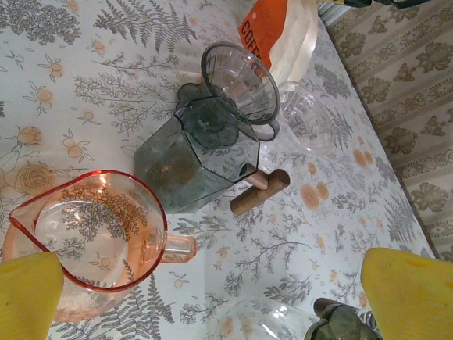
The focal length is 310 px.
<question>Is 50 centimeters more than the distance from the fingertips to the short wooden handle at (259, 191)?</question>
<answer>yes</answer>
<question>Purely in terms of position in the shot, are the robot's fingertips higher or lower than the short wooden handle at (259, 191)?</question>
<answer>lower</answer>
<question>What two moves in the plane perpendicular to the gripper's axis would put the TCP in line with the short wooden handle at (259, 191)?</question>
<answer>right 5.1 centimeters, down 9.5 centimeters</answer>
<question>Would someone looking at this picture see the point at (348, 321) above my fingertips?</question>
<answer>no</answer>
